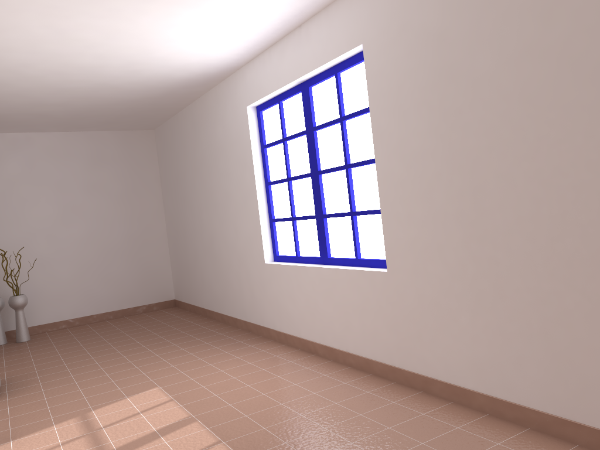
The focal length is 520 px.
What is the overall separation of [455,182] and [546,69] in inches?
27.9

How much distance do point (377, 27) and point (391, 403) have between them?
2.20 m

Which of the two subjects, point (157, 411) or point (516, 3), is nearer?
point (516, 3)

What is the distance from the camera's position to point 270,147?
4.82 meters

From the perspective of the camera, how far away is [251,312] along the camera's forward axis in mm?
5144

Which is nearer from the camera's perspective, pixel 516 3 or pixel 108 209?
pixel 516 3

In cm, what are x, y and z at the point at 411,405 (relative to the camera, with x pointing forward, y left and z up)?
(292, -62, -101)

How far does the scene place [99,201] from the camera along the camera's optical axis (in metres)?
6.88

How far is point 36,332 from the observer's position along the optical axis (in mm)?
6449

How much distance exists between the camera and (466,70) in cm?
258

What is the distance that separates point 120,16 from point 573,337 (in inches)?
122

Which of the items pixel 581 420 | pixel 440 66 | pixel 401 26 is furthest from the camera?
pixel 401 26

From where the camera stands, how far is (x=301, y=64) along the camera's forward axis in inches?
152

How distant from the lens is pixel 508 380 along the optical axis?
2.57m

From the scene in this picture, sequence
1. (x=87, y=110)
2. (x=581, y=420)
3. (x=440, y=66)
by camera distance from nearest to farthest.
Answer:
(x=581, y=420)
(x=440, y=66)
(x=87, y=110)

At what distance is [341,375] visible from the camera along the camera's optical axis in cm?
355

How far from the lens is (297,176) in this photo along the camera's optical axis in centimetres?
427

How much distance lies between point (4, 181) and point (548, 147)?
20.4 ft

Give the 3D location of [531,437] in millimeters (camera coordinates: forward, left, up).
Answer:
(2385, -1064, -978)

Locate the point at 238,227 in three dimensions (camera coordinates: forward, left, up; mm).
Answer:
(5167, 609, -26)

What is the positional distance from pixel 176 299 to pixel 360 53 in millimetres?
4946

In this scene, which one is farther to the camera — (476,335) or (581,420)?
(476,335)

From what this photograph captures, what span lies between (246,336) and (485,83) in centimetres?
339
